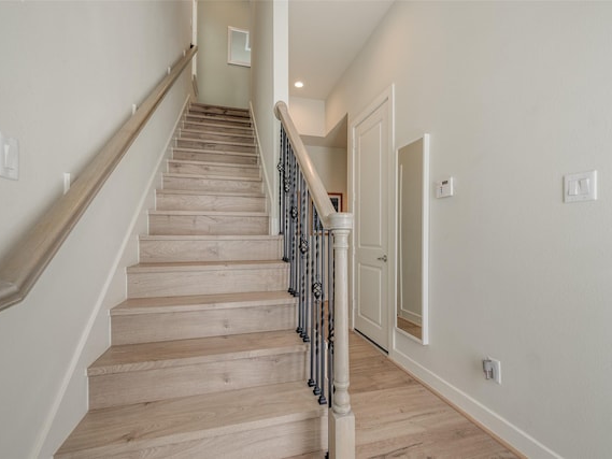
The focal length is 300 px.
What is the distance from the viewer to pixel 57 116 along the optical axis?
3.22 feet

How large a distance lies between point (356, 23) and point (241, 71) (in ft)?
11.2

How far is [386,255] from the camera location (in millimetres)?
2712

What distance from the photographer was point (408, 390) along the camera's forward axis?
2072mm

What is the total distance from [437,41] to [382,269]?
1.86 m

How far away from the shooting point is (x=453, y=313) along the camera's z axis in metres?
1.93

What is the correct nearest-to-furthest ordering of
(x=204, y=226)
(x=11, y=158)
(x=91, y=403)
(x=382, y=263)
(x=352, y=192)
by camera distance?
(x=11, y=158) < (x=91, y=403) < (x=204, y=226) < (x=382, y=263) < (x=352, y=192)

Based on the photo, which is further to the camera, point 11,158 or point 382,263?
point 382,263

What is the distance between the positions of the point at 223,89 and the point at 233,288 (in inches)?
194

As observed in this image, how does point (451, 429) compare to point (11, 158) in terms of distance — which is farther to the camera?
point (451, 429)

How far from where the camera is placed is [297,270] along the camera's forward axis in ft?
5.62

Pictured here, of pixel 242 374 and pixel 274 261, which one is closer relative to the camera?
pixel 242 374

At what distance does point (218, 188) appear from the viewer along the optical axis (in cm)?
262

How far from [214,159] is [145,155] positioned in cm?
105

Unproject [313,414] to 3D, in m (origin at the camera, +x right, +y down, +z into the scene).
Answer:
(0.03, 0.73, 1.16)

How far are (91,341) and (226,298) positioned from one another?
60cm

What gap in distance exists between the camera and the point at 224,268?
1.76 metres

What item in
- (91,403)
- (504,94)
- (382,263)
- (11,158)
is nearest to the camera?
(11,158)

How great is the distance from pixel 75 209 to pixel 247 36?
603cm

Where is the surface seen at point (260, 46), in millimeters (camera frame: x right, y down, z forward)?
(-469, -1913, 3106)

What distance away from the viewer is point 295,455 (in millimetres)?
1169

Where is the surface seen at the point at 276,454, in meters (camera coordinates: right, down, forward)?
(-0.11, 0.87, 1.15)

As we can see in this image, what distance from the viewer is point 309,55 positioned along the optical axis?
346 cm
